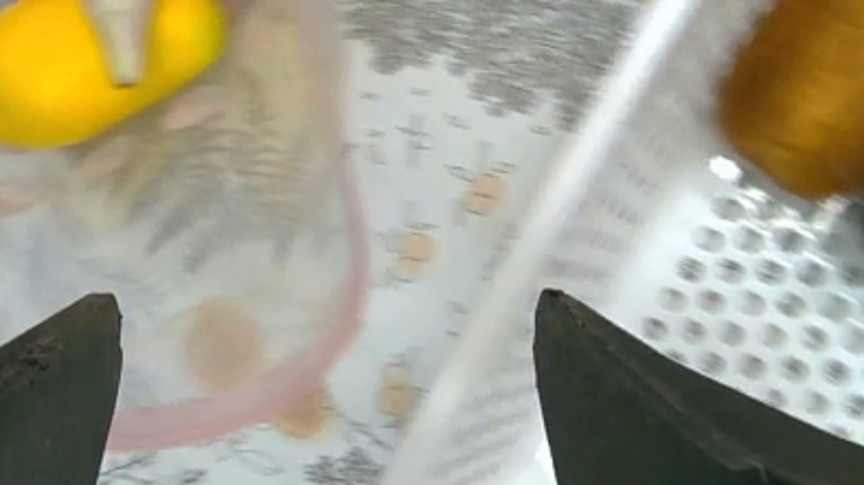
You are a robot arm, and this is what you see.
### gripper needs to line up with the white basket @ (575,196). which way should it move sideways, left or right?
Right

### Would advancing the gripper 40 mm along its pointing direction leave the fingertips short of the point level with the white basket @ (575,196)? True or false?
True

